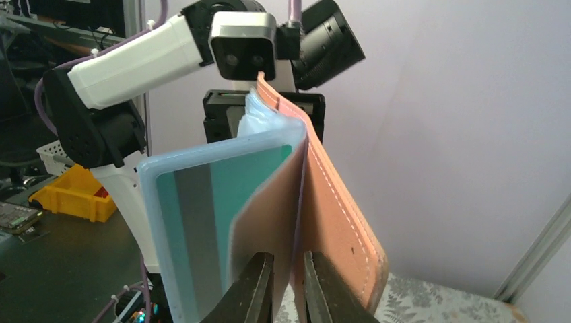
As seen in the photo, which lies farther from the camera: the point at [181, 52] or the point at [48, 167]? Tell me briefly.
Answer: The point at [48, 167], I'd say.
As seen in the photo, which lies farther from the camera: the point at [37, 235] or the point at [501, 97]? Tell me briefly.
Answer: The point at [37, 235], I'd say.
As seen in the photo, which lies farther from the camera: the point at [52, 265] or the point at [302, 171]? Tell me briefly.
Answer: The point at [52, 265], I'd say.
